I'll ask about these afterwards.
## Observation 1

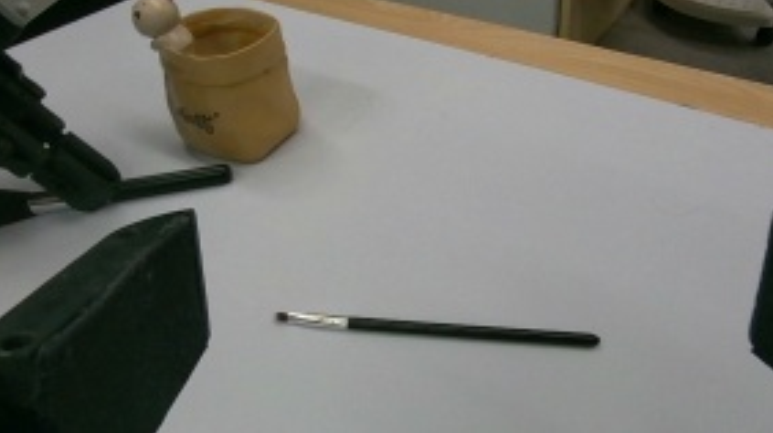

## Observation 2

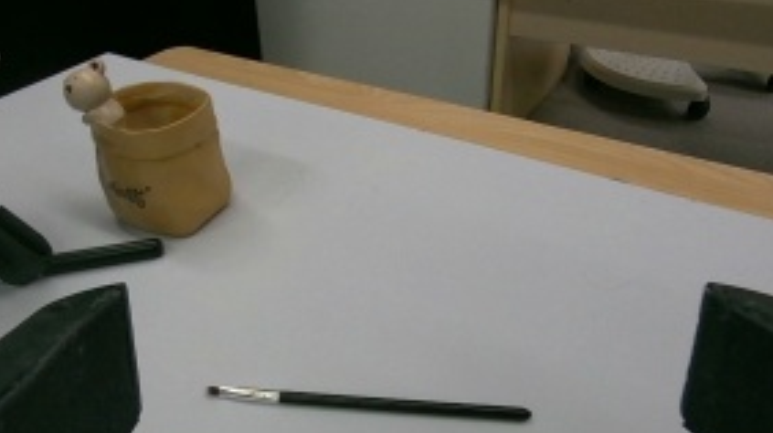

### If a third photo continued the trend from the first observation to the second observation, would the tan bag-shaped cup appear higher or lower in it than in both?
lower

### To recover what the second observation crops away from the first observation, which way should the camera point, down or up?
down

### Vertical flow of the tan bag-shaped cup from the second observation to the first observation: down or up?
up

